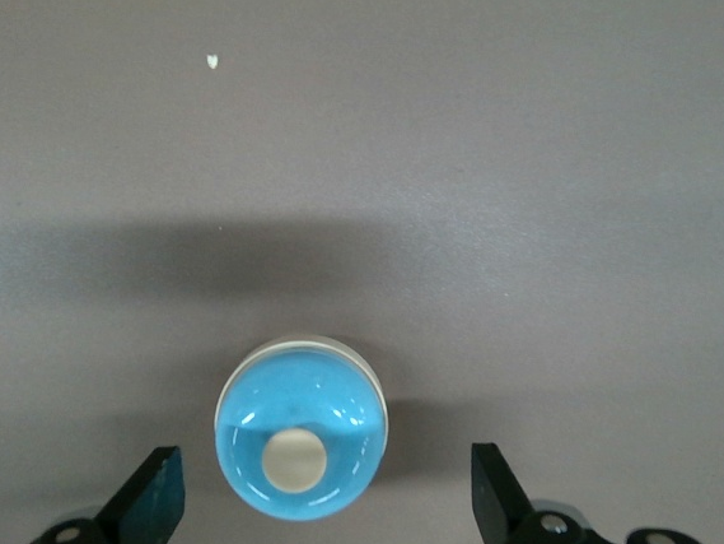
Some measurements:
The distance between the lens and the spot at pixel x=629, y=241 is 19.4 cm.
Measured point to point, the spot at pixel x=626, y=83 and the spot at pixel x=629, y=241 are 6.1 cm apart.
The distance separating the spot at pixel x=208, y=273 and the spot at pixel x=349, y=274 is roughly 5.4 cm.
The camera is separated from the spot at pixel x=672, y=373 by 19.7 cm.
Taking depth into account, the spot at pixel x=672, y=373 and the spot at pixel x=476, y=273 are 9.0 cm apart.
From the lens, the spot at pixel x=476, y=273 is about 19.2 cm away.
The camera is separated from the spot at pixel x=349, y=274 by 19.0 cm.
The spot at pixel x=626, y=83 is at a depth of 19.1 cm.
